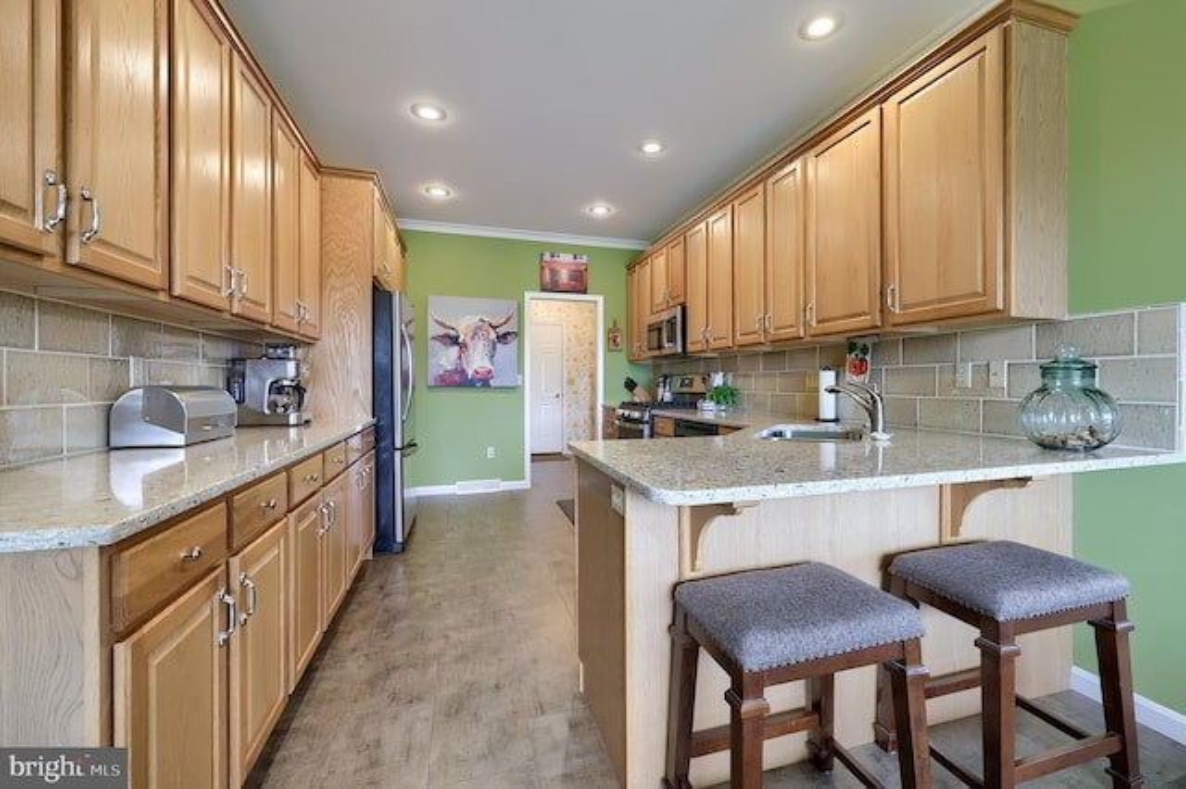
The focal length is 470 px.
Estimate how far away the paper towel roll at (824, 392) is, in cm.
275.2
